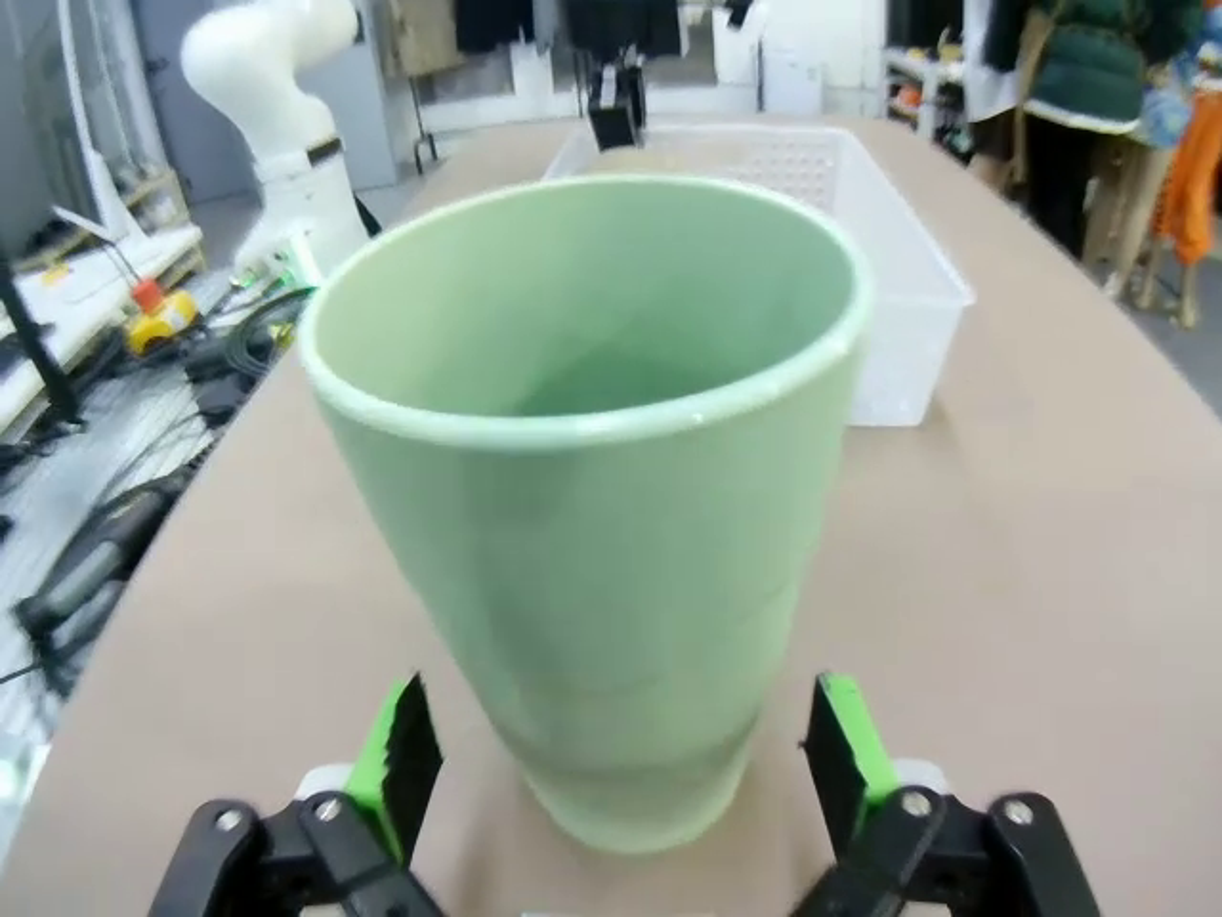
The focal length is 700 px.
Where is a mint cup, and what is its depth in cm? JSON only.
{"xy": [592, 514], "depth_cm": 7.8}
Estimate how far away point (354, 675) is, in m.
0.236
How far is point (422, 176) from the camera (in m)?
3.467
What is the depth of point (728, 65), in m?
3.242
